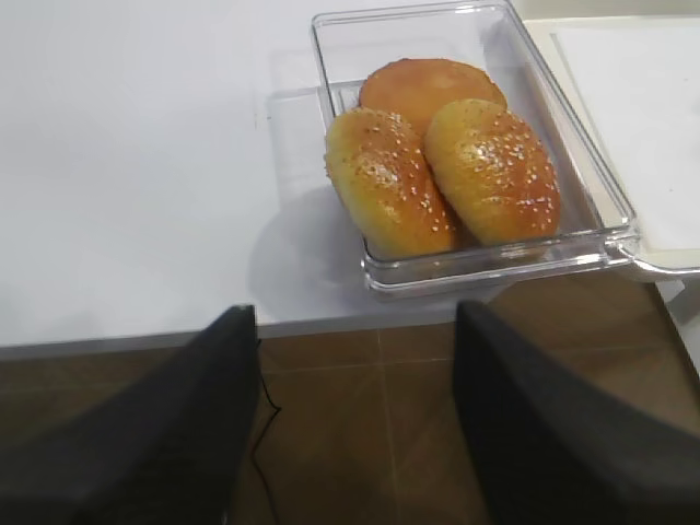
**How would you describe where the bun at (x=489, y=161) is, relative to the fingers, on all three gripper axes, in mm? Roughly is fine.**
67 mm to the right, 10 mm up, 150 mm forward.

